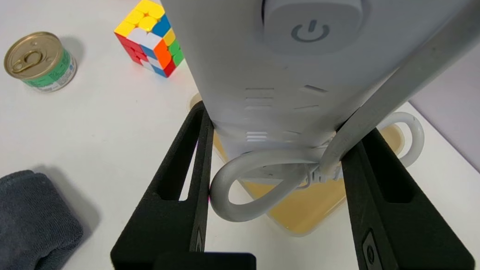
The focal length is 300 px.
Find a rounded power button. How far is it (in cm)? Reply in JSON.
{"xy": [311, 15], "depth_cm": 5.6}
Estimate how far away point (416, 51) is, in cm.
6.8
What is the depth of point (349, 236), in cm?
27.8
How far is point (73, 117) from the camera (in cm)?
34.6
